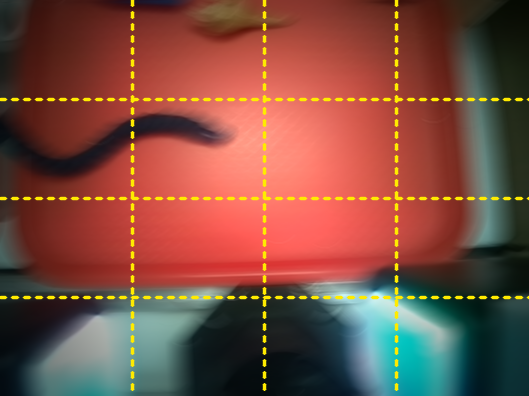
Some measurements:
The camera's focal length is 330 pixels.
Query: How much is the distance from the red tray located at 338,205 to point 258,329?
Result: approximately 0.127 m
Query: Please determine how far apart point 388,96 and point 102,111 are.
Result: approximately 0.263 m
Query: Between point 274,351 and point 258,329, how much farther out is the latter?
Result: approximately 0.044 m
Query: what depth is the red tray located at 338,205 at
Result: approximately 0.293 m
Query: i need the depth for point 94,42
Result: approximately 0.284 m
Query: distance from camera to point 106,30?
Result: approximately 0.285 m
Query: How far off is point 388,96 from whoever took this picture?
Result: approximately 0.304 m
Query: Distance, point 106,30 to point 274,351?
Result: approximately 0.307 m
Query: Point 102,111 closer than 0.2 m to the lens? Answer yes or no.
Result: no
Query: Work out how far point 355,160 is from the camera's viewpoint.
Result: approximately 0.297 m
